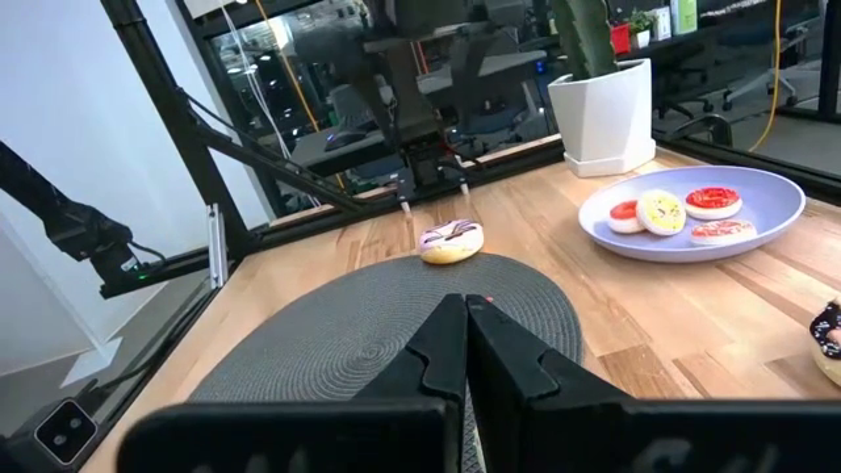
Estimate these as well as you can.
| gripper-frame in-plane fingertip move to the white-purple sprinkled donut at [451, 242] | 1.5 centimeters to the right; 12.2 centimeters down. |
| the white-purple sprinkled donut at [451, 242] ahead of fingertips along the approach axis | 36.5 centimeters. |
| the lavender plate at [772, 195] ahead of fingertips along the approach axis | 30.6 centimeters. |
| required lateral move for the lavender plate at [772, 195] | Right. |
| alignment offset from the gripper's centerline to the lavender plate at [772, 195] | 32.3 centimeters to the right; 5.0 centimeters down. |
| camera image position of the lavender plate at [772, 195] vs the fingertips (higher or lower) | Higher. |
